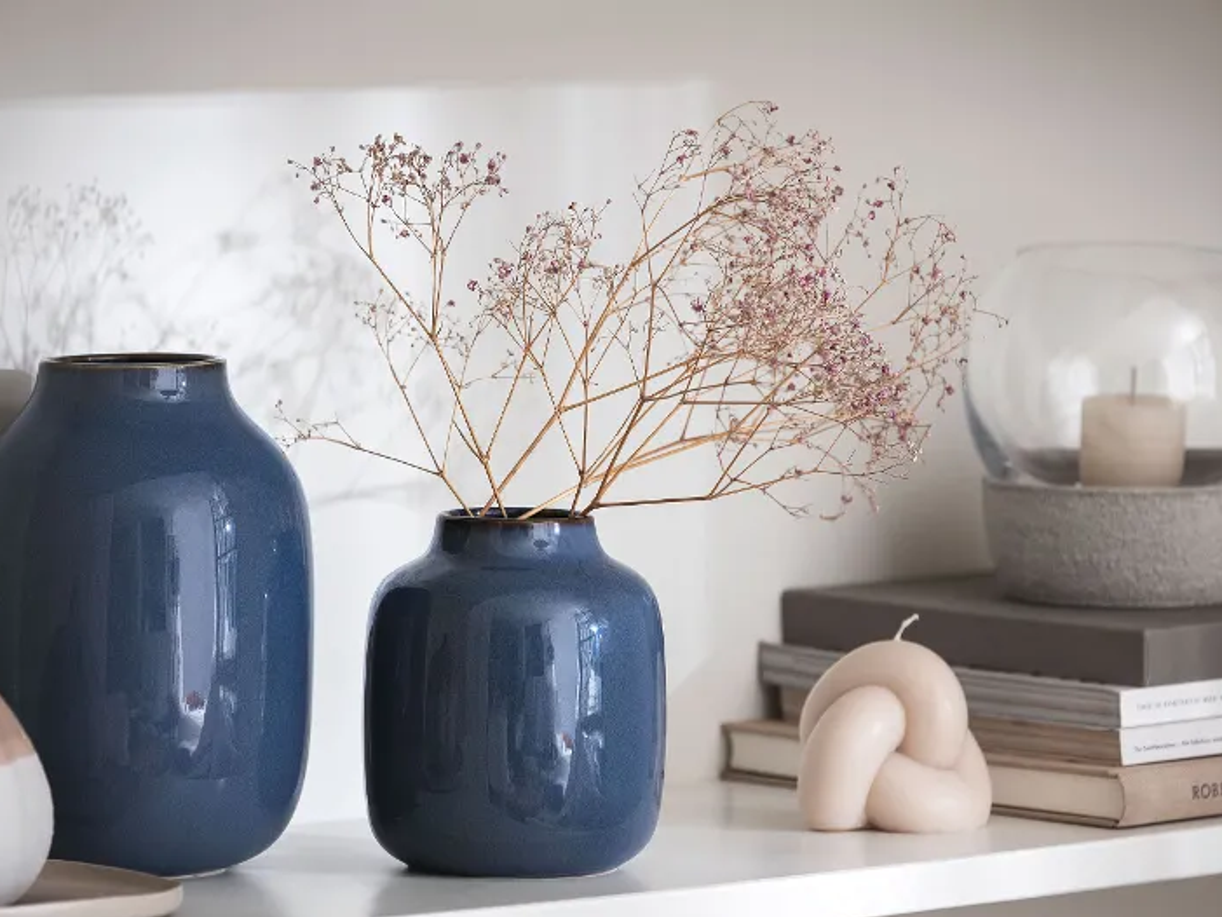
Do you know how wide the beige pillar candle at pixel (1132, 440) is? 0.05 meters.
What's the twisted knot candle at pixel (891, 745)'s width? 0.09 meters.
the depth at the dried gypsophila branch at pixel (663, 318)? 1.59 meters.
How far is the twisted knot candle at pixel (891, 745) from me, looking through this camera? 1.48 meters.
